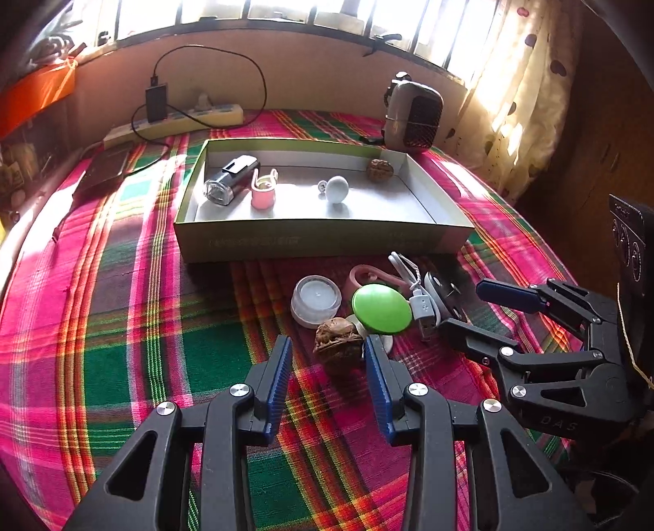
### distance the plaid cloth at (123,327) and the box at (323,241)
15 cm

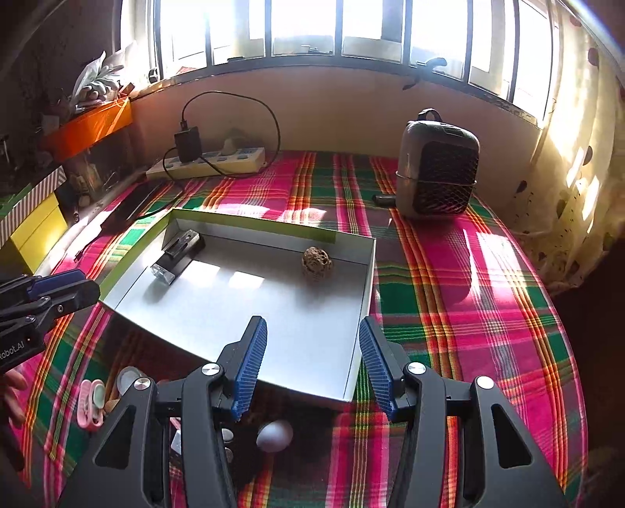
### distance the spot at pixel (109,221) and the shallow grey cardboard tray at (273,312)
34 cm

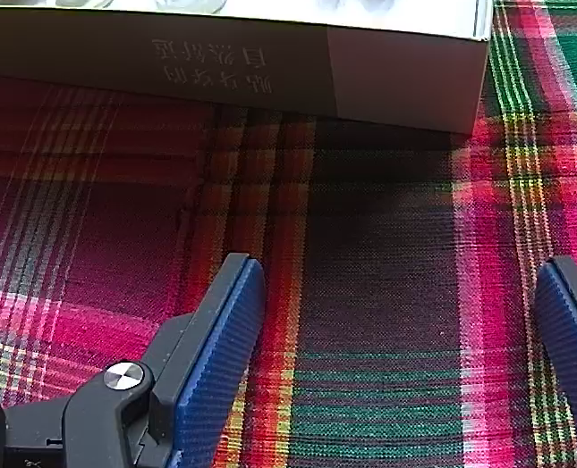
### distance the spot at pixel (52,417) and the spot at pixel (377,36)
10 cm

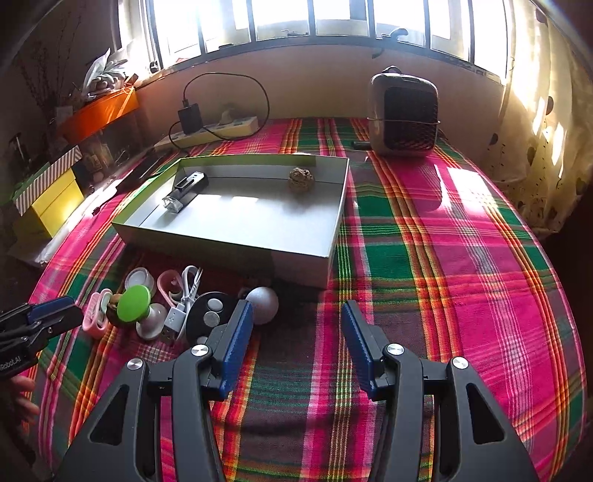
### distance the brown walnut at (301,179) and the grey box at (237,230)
9 cm

